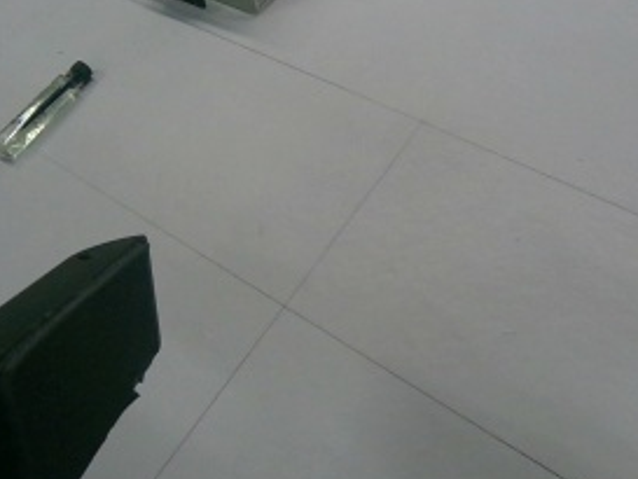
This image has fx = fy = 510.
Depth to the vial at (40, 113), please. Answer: 22.4 cm
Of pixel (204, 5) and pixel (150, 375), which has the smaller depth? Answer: pixel (150, 375)
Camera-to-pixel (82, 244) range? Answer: 19.5 cm
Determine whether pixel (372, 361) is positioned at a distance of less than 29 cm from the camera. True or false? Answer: true
